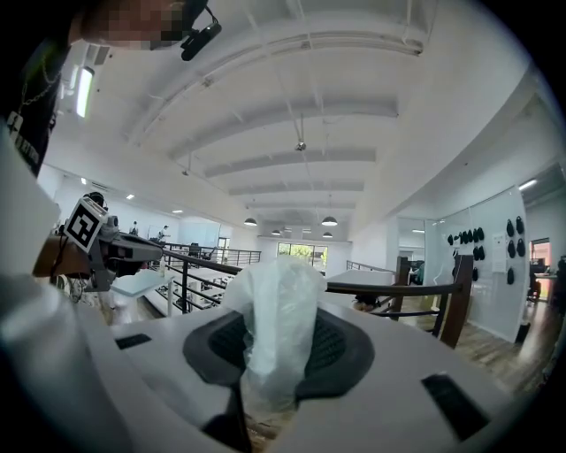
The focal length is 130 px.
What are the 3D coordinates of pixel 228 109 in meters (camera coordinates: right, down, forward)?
(-1.012, -2.256, 1.900)

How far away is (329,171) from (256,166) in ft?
7.29

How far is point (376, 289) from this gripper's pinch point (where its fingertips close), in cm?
105.5

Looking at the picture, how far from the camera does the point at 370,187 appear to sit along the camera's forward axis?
11.440 feet

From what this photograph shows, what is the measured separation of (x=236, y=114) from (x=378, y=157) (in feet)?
10.85

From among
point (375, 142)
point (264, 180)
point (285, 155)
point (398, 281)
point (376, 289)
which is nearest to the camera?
point (376, 289)

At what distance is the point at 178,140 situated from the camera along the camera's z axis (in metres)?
2.52

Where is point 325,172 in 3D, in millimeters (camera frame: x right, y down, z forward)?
(1362, -1774, 3898)

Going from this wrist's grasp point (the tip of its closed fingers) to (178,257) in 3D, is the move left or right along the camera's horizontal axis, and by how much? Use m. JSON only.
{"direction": "left", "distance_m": 1.351}

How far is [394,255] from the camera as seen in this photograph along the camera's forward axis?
8.720 ft

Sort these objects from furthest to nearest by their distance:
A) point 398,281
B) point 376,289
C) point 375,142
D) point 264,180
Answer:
1. point 264,180
2. point 375,142
3. point 398,281
4. point 376,289

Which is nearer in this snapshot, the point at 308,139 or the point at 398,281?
the point at 398,281

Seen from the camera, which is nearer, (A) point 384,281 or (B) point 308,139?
(A) point 384,281

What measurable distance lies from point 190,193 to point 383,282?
239.51 inches

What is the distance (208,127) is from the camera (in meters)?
2.30

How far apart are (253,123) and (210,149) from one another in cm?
171.7

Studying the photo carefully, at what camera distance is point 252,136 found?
2.71 m

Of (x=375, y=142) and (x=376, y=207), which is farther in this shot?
(x=376, y=207)

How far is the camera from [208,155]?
3.35 metres

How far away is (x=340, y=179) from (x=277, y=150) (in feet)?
7.48

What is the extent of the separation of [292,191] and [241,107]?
3.29 m

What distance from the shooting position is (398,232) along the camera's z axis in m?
2.70

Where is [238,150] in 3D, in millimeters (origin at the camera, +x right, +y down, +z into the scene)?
(-1204, -2140, 3230)

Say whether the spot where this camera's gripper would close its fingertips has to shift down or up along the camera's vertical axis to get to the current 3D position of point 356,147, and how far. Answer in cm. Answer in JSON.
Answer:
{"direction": "up", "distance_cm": 203.0}

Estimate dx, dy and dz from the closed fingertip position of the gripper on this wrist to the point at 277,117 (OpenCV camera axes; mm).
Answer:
(-91, -2131, 1936)

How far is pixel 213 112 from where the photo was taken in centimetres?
193.9

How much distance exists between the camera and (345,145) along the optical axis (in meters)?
2.70
